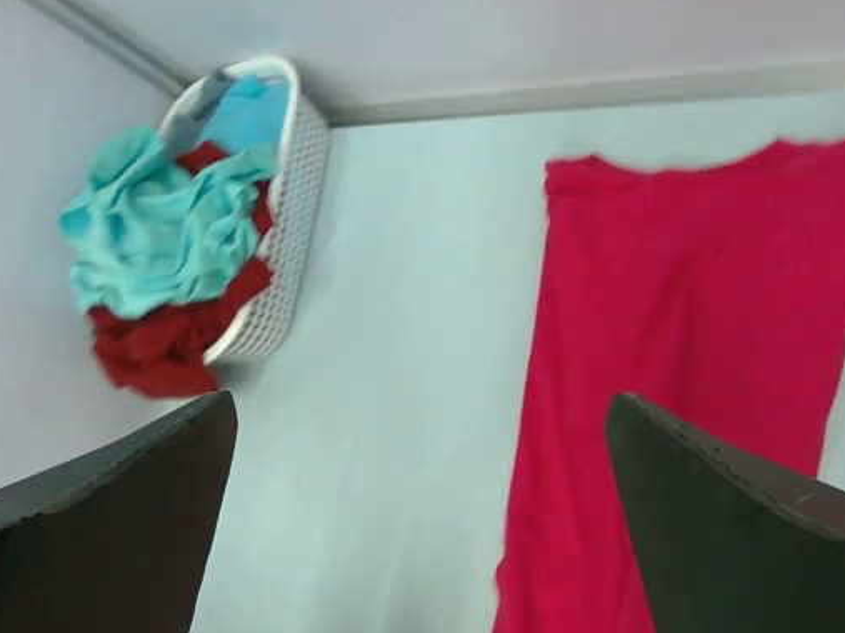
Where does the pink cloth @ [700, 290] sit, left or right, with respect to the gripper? Right.
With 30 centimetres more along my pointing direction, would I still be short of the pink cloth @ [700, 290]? No
